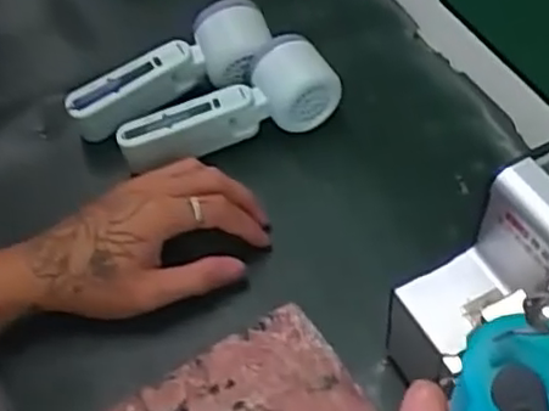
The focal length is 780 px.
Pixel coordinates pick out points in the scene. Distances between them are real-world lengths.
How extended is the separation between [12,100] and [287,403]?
0.383 meters

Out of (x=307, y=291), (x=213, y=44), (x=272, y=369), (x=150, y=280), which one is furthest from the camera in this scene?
(x=213, y=44)

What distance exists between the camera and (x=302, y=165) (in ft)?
1.953

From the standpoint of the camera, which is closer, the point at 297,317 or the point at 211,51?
the point at 297,317

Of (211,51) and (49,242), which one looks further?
(211,51)

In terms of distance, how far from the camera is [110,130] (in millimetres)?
612

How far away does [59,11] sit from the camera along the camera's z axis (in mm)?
752

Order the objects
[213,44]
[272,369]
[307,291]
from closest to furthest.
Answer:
[272,369] < [307,291] < [213,44]

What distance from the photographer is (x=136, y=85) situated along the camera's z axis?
611 millimetres

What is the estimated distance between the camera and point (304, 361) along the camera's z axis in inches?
17.68

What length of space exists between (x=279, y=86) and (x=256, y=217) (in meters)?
0.113

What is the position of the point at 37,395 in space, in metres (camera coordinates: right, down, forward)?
(-0.149, 0.120, 0.496)

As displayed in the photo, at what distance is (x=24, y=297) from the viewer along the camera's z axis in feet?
1.619

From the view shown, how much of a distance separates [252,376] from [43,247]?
16.1cm

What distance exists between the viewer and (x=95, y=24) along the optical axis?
0.740 meters

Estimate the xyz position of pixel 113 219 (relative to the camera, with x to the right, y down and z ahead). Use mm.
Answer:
(-100, 9, 491)

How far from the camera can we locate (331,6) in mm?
708

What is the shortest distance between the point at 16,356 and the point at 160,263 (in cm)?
10.8

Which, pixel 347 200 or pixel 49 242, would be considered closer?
pixel 49 242

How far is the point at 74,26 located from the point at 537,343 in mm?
643

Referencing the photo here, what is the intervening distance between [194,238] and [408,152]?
0.185 m

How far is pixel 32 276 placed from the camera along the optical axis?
493 mm

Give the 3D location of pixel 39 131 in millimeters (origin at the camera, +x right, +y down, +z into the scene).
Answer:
(-186, -58, 623)
